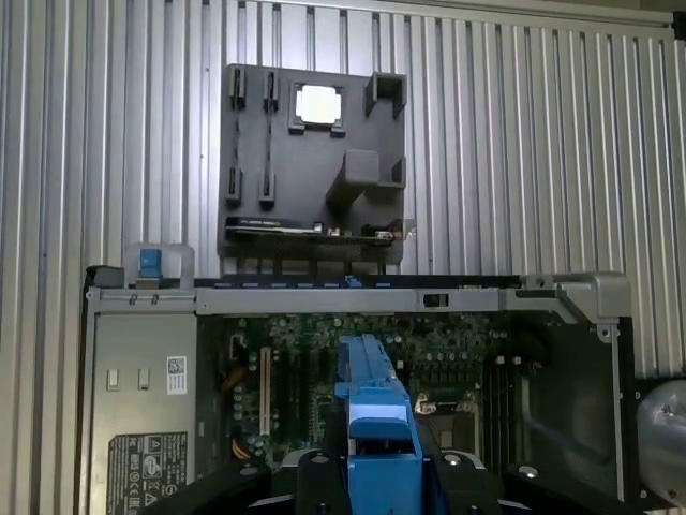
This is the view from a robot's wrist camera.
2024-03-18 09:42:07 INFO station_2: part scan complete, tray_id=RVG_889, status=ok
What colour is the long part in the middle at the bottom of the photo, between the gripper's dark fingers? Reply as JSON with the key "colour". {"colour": "blue"}
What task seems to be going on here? A gripper seems to be fitting or removing parts in an open desktop computer.
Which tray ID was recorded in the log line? The tray ID recorded was RVG_889.
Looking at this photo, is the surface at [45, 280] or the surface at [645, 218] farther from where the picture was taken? Looks like the surface at [645, 218].
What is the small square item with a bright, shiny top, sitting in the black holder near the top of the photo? A computer processor (CPU)
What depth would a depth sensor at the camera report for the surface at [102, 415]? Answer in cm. Around 27.8 centimetres.
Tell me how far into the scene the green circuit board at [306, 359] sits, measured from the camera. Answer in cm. Looks like 44.5 centimetres.
